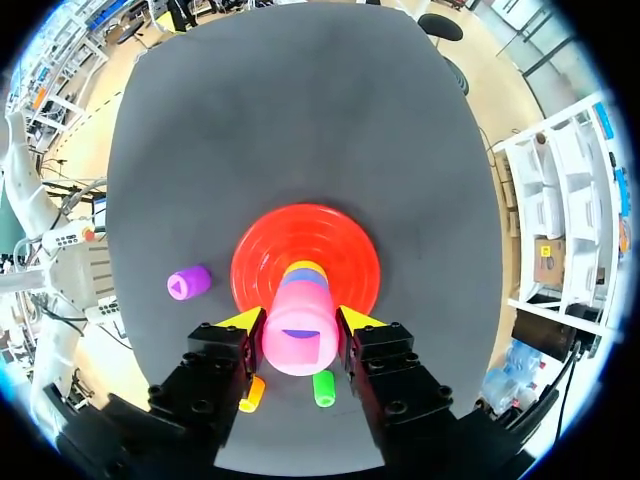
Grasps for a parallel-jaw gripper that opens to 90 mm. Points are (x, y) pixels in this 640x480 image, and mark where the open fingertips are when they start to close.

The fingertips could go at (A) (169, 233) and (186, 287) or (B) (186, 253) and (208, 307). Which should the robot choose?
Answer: B

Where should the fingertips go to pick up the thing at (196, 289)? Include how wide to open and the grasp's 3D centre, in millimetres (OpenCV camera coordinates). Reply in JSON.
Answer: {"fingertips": [[184, 262], [200, 302]], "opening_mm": 53, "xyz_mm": [-139, 59, 222]}

